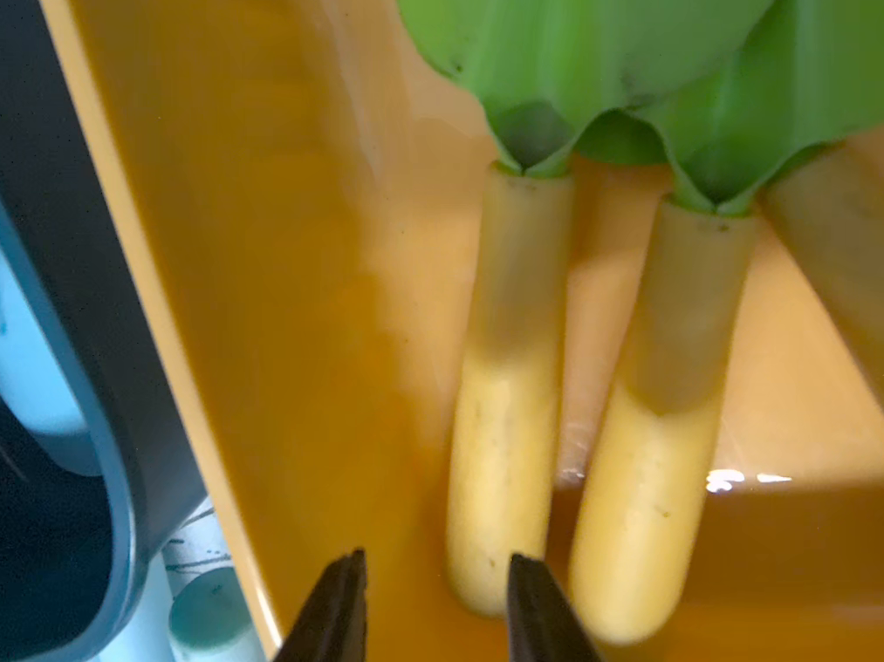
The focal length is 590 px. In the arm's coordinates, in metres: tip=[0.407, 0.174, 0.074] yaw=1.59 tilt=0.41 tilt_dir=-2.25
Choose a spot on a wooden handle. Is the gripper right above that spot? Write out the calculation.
Wooden handle: at (506, 426)
Spot straight below the gripper: (494, 484)
Gap right in the picture ≈ 0.002 m
Gap up in the picture ≈ 0.014 m
Picture right, in the arm's axes = (cos(yaw), sin(yaw)) = (cos(1.59), sin(1.59)) = (-0.019, 1.000)
Picture up, in the arm's axes = (-sin(yaw), cos(yaw)) = (-1.000, -0.019)
Move = gap right × picture right + gap up × picture up = 0.002 × (-0.019, 1.000) + 0.014 × (-1.000, -0.019) = (-0.014, 0.002) m
Goal = tip + move = (0.407, 0.174) + (-0.014, 0.002) = (0.393, 0.176) m
Distance to move = √((-0.014)² + 0.002²) = 0.014 m
Lined up (within 0.02 m)? 0.014 < 0.02, so yes
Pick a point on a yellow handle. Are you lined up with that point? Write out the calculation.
Yellow handle: at (652, 458)
Spot straight below the gripper: (494, 484)
Gap right in the picture ≈ 0.030 m
Gap up in the picture ≈ 0.011 m
Picture right, in the arm's axes = (cos(yaw), sin(yaw)) = (cos(1.59), sin(1.59)) = (-0.019, 1.000)
Picture up, in the arm's axes = (-sin(yaw), cos(yaw)) = (-1.000, -0.019)
Move = gap right × picture right + gap up × picture up = 0.030 × (-0.019, 1.000) + 0.011 × (-1.000, -0.019) = (-0.012, 0.030) m
Goal = tip + move = (0.407, 0.174) + (-0.012, 0.030) = (0.395, 0.204) m
Distance to move = √((-0.012)² + 0.030²) = 0.032 m
Lined up (within 0.02 m)? 0.032 ≥ 0.02, so no
